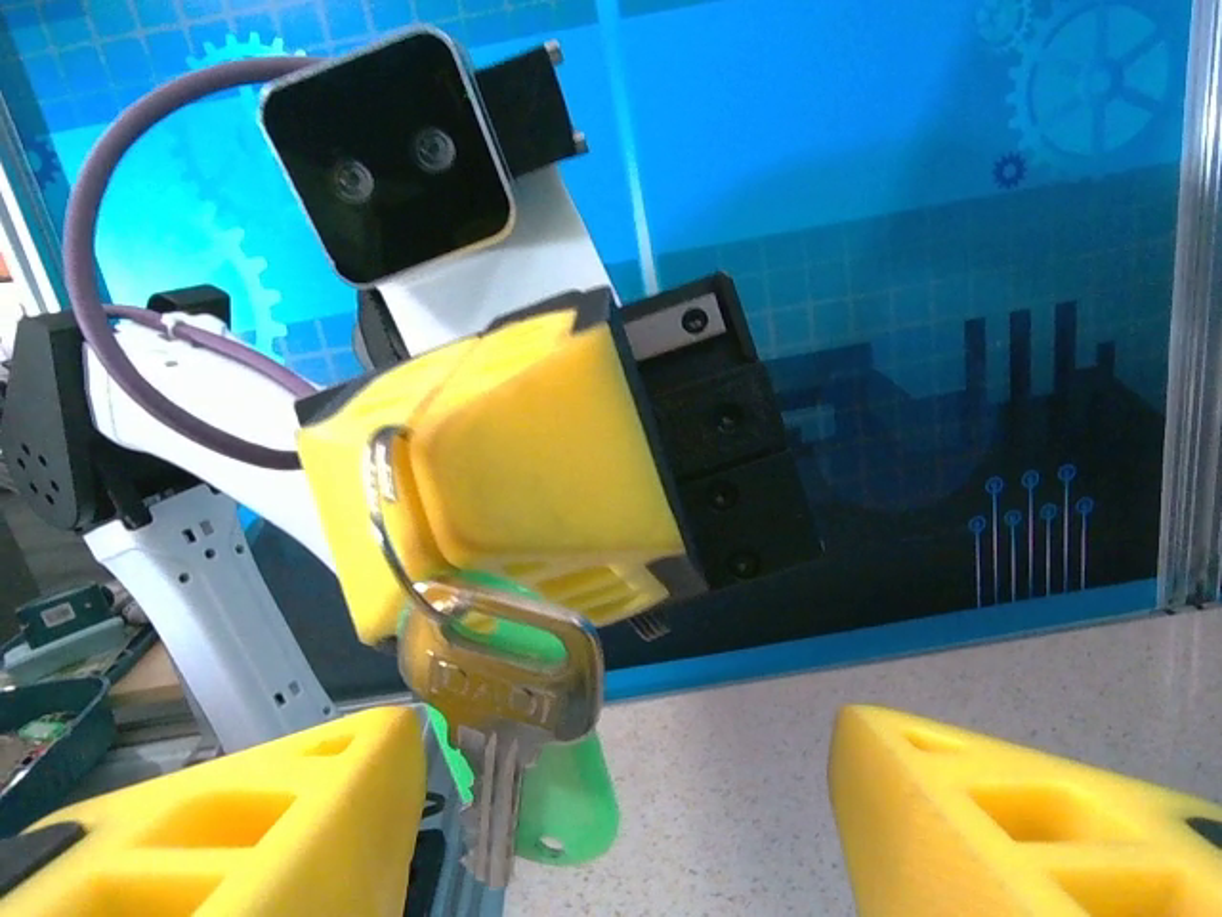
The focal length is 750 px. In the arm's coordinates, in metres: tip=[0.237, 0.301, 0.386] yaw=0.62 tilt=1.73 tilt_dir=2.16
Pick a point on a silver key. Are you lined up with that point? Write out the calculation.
Silver key: pixel (497, 711)
Spot straight below the gripper: (624, 744)
Gap right in the image ≈ -0.013 m
Gap up in the image ≈ -0.007 m, ignoring height (the point only appears above the landing spot because of the viewpoint)
Image right, in the arm's axes = (cos(yaw), sin(yaw)) = (cos(0.62), sin(0.62)) = (0.814, 0.581)
Image up, in the arm's axes = (-sin(yaw), cos(yaw)) = (-0.581, 0.814)
Move = gap right * image right + gap up * image up = -0.013 * (0.814, 0.581) + (-0.007) * (-0.581, 0.814) = (-0.007, -0.013) m
Target = tip + move = (0.237, 0.301) + (-0.007, -0.013) = (0.230, 0.288) m
Distance to move = sqrt((-0.007)^2 + (-0.013)^2) = 0.015 m
Lined up (within 0.02 m)? 0.015 < 0.02, so yes
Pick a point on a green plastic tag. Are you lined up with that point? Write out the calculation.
Green plastic tag: pixel (568, 793)
Spot straight below the gripper: (624, 744)
Gap right in the image ≈ -0.008 m
Gap up in the image ≈ -0.004 m
Image right, in the arm's axes = (cos(yaw), sin(yaw)) = (cos(0.62), sin(0.62)) = (0.814, 0.581)
Image up, in the arm's axes = (-sin(yaw), cos(yaw)) = (-0.581, 0.814)
Move = gap right * image right + gap up * image up = -0.008 * (0.814, 0.581) + (-0.004) * (-0.581, 0.814) = (-0.004, -0.008) m
Target = tip + move = (0.237, 0.301) + (-0.004, -0.008) = (0.233, 0.293) m
Distance to move = sqrt((-0.004)^2 + (-0.008)^2) = 0.009 m
Lined up (within 0.02 m)? 0.009 < 0.02, so yes
